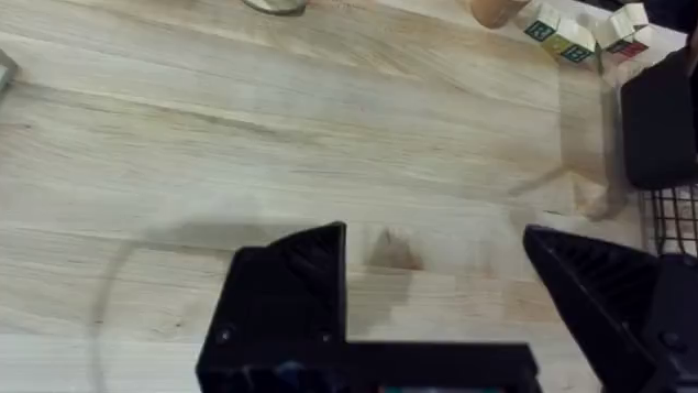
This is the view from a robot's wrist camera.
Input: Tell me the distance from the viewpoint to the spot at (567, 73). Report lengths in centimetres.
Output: 56 cm
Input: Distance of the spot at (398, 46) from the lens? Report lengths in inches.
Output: 20 in
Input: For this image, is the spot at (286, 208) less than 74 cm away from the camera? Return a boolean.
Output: true
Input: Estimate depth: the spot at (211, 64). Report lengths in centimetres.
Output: 44 cm
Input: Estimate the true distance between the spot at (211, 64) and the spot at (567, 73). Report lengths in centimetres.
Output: 47 cm
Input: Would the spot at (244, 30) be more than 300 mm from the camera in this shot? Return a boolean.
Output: true
